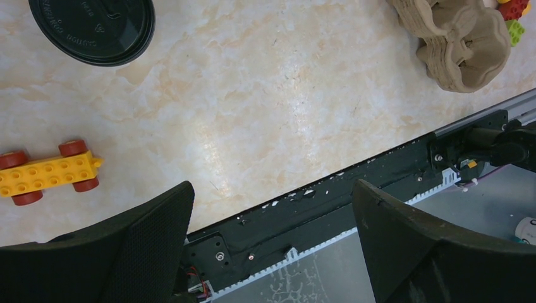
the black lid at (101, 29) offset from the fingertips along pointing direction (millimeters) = 139
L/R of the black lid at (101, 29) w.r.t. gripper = left
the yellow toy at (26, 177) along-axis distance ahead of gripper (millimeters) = 96
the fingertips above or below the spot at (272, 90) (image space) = below
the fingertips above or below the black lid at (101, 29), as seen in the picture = below
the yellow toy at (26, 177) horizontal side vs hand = left
